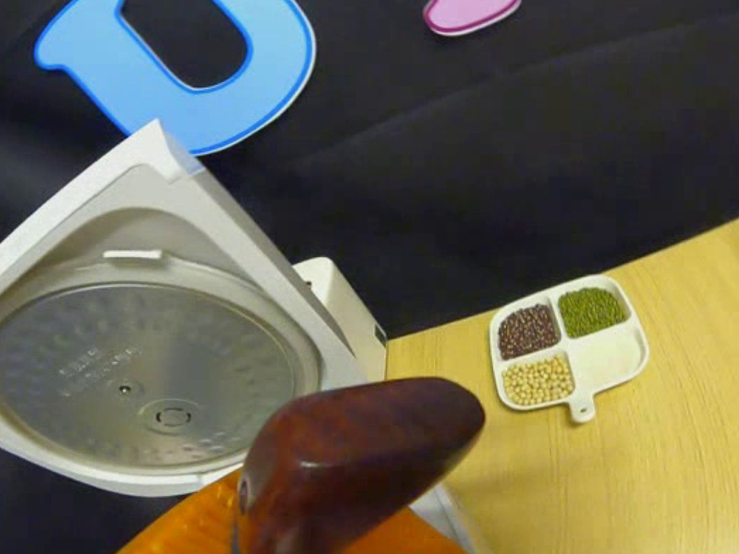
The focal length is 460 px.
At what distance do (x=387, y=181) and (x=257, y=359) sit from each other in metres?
0.39

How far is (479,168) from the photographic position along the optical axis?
0.53 metres

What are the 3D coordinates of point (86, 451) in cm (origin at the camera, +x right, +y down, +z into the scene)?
(-16.6, 12.5, 21.8)

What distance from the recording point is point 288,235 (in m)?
0.60

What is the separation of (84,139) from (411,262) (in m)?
0.48

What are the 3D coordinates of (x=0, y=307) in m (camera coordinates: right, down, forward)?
(-0.152, 0.016, 0.143)

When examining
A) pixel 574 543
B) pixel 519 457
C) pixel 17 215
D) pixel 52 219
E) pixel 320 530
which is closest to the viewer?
pixel 320 530

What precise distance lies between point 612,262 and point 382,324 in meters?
0.37

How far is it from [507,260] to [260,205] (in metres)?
0.34

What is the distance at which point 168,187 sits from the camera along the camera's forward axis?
13.7 cm

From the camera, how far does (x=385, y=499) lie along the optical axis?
7.6cm

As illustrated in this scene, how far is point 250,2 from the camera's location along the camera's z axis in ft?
1.26

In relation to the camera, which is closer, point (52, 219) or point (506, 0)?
point (52, 219)

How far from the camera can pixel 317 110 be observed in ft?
1.58

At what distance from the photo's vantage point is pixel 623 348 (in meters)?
0.40

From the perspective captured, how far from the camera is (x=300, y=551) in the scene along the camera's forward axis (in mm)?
79

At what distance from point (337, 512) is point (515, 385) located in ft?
1.32

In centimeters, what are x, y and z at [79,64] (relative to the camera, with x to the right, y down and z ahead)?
(-33.6, -29.8, 40.9)

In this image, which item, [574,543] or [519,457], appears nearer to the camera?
[574,543]

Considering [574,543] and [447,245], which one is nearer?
[574,543]

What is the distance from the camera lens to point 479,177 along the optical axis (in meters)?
0.53

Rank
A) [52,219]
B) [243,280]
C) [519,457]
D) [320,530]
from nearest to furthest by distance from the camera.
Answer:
[320,530] → [52,219] → [243,280] → [519,457]

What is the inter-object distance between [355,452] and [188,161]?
0.13m
